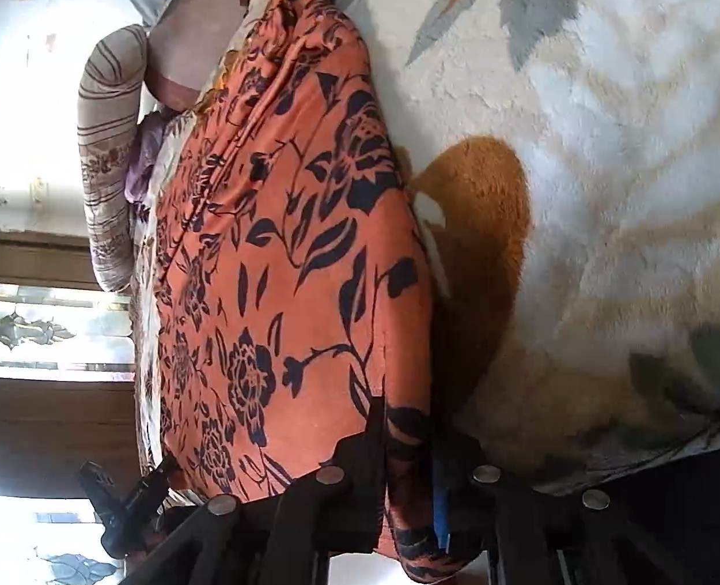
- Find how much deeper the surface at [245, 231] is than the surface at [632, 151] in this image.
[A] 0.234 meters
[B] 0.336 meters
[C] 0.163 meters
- C
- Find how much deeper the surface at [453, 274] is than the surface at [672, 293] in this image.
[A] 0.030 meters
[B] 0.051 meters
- B
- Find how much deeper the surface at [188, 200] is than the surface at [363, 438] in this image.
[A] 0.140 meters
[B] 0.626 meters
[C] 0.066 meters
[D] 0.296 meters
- D
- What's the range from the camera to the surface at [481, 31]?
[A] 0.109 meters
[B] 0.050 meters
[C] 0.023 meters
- A
